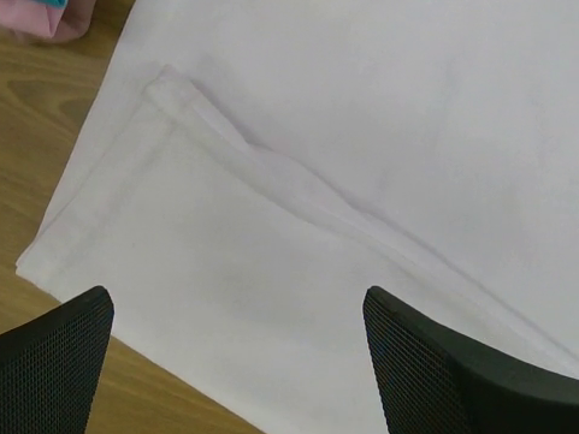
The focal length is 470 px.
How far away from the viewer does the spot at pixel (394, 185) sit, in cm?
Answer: 22.2 centimetres.
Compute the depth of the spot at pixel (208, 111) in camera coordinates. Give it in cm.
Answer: 21.8 centimetres.
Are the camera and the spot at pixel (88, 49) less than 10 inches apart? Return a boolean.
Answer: True
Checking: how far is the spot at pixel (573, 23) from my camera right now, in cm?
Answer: 20.9 centimetres.
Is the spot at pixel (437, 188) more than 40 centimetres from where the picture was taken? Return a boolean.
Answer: False
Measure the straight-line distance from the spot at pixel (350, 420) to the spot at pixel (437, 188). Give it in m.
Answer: 0.126 metres.
